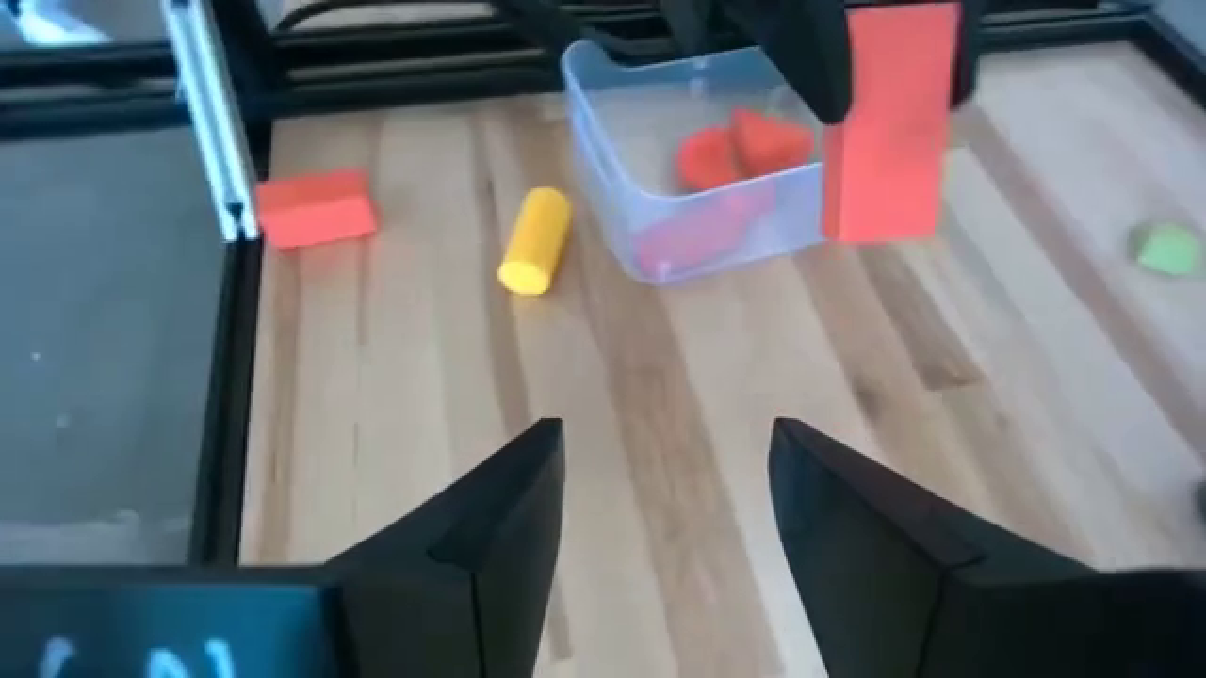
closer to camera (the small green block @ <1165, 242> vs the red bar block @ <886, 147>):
red bar block
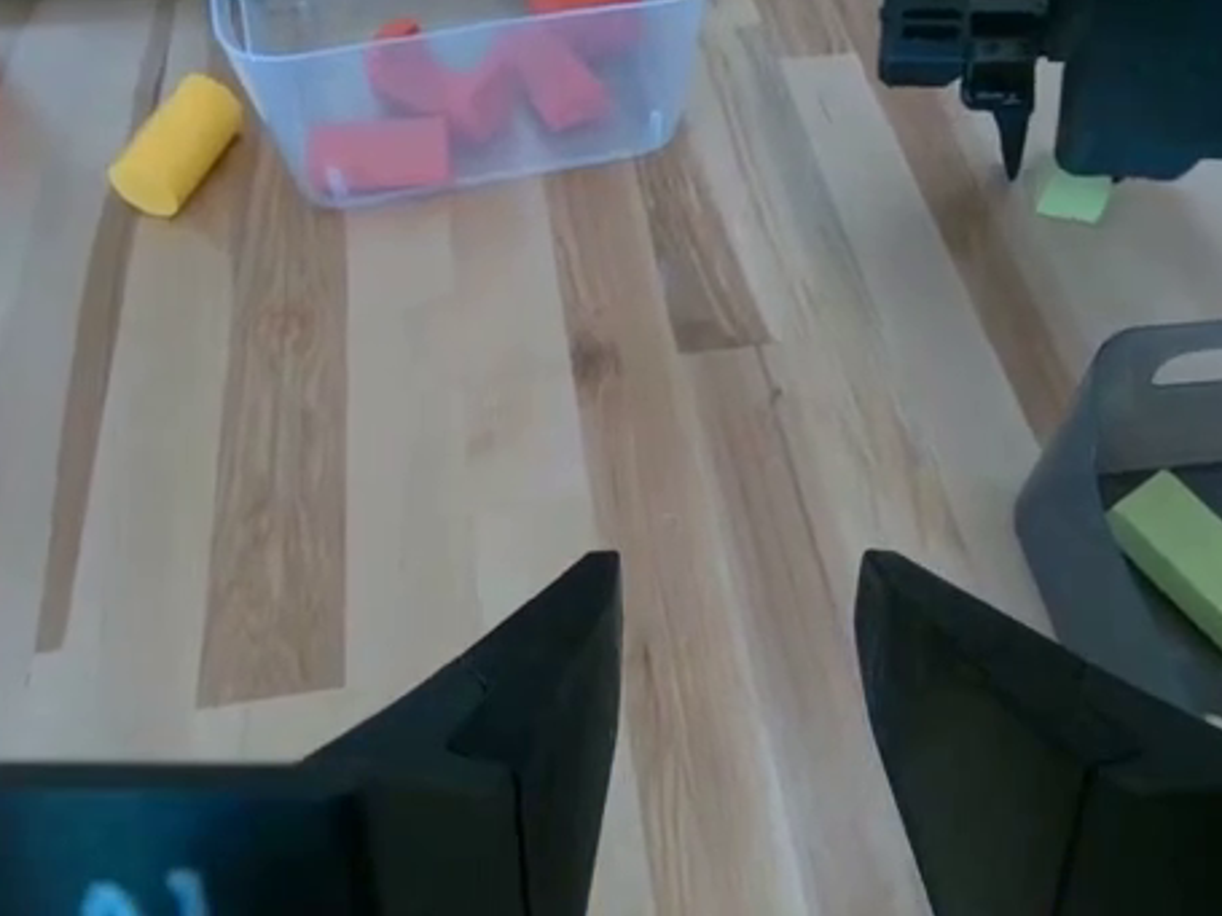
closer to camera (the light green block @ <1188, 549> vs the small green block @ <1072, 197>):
light green block
